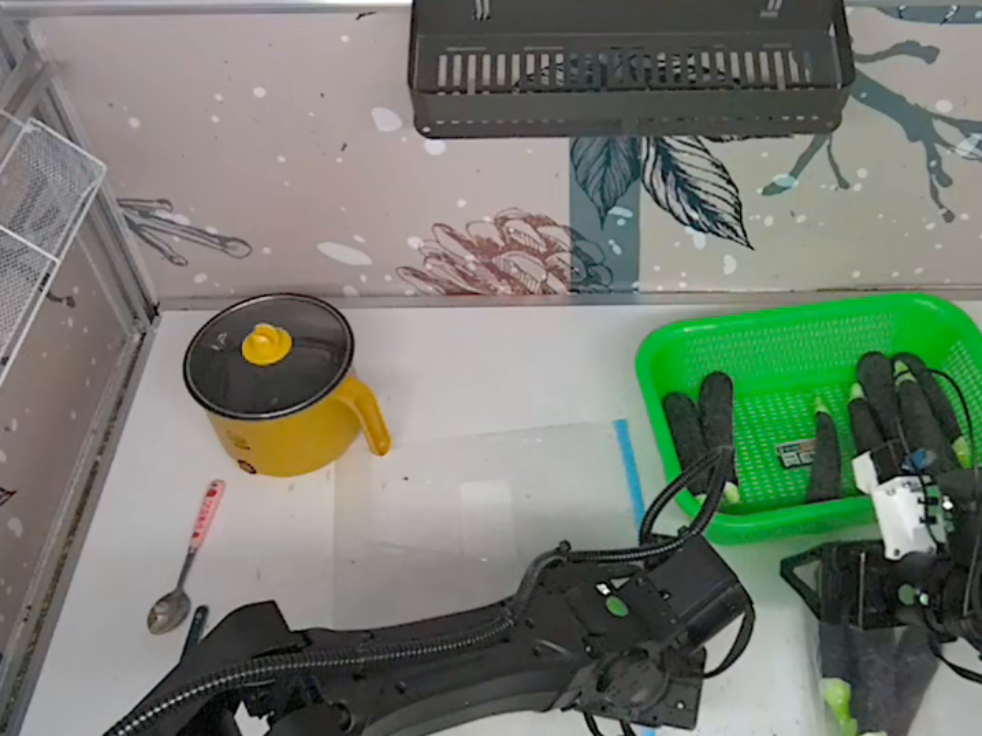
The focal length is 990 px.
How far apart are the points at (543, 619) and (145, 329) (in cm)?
87.6
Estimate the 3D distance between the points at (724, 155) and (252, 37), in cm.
52.4
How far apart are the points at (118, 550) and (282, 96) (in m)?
0.511
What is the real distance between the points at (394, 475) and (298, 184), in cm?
36.4
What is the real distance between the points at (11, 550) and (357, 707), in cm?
71.4
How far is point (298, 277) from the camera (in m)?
1.251
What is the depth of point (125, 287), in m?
1.226
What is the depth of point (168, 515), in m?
1.040
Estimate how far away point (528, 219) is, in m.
1.203
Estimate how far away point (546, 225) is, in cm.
120.4
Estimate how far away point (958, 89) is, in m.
1.073
